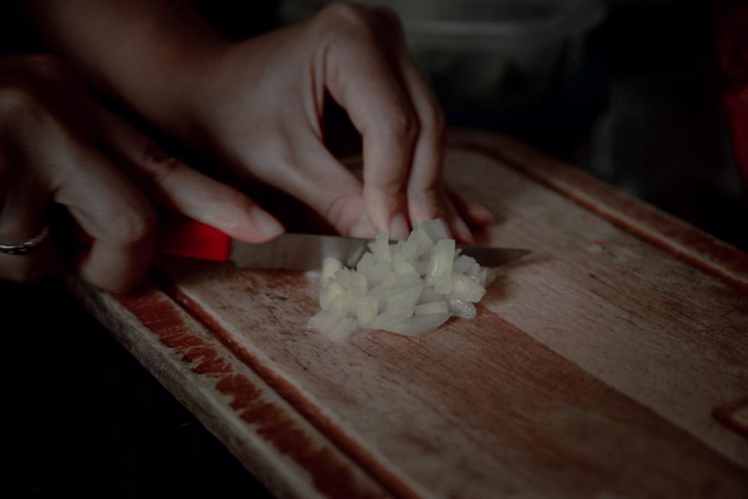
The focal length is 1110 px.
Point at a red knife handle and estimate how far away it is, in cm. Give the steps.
Location: (193, 240)
Endpoints: (158, 233), (230, 247)
Size in the image = √((230 - 158)² + (247 - 233)²) = 73 px
Real size ≈ 2.8 cm
Distance = focal length × real size / size in the image = 1110 × 2.8 / 73 = 42.6 cm
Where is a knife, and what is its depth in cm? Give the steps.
Location: (290, 249)
Endpoints: (158, 243), (529, 252)
Size in the image = √((529 - 158)² + (252 - 243)²) = 371 px
Real size ≈ 14.4 cm
Distance = focal length × real size / size in the image = 1110 × 14.4 / 371 = 43.1 cm
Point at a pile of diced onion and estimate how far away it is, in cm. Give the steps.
Location: (400, 286)
Endpoints: (309, 320), (490, 269)
Size in the image = √((490 - 309)² + (320 - 269)²) = 188 px
Real size ≈ 7.0 cm
Distance = focal length × real size / size in the image = 1110 × 7.0 / 188 = 41.3 cm
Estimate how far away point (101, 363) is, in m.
0.405
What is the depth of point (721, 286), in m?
0.450
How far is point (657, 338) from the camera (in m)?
0.410
